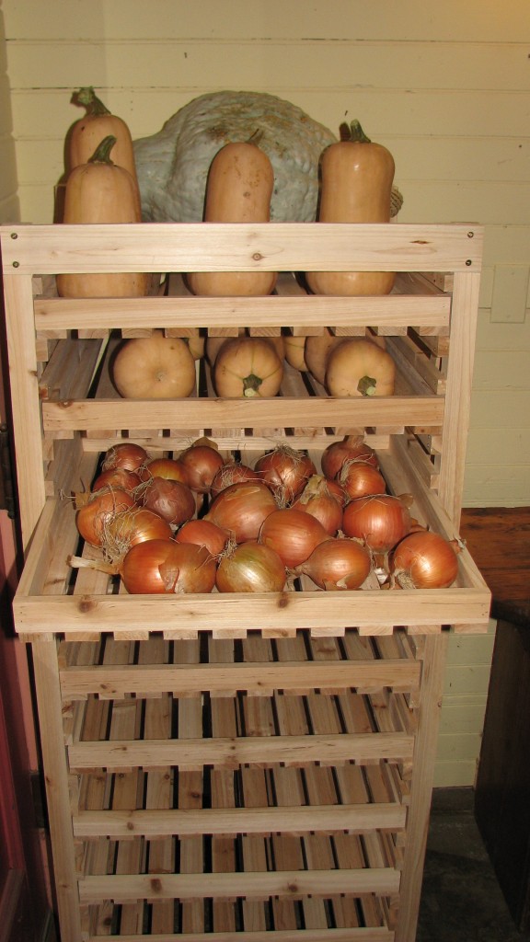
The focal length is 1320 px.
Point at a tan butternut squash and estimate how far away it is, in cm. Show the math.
Position in the image: (354, 203)
Edges: (349, 294), (358, 122)
Span in pixels = √((358 - 349)² + (294 - 122)²) = 172 px
Physical span ≈ 21.6 cm
Depth = focal length · physical span / span in pixels = 1320 · 21.6 / 172 = 165.8 cm
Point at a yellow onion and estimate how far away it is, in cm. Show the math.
Position in the image: (251, 569)
Edges: (217, 570), (285, 569)
Span in pixels = √((285 - 217)² + (570 - 569)²) = 68 px
Physical span ≈ 8.2 cm
Depth = focal length · physical span / span in pixels = 1320 · 8.2 / 68 = 159.2 cm
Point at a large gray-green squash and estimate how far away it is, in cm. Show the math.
Position in the image: (215, 129)
Edges: (138, 166), (336, 139)
Span in pixels = √((336 - 138)² + (166 - 139)²) = 200 px
Physical span ≈ 27.2 cm
Depth = focal length · physical span / span in pixels = 1320 · 27.2 / 200 = 179.5 cm
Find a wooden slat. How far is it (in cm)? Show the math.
Position in the image: (255, 614)
Edges: (17, 617), (489, 605)
Span in pixels = √((489 - 17)² + (617 - 605)²) = 472 px
Physical span ≈ 55.0 cm
Depth = focal length · physical span / span in pixels = 1320 · 55.0 / 472 = 153.8 cm
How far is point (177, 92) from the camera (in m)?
2.027
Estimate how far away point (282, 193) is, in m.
1.768
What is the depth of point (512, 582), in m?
2.152
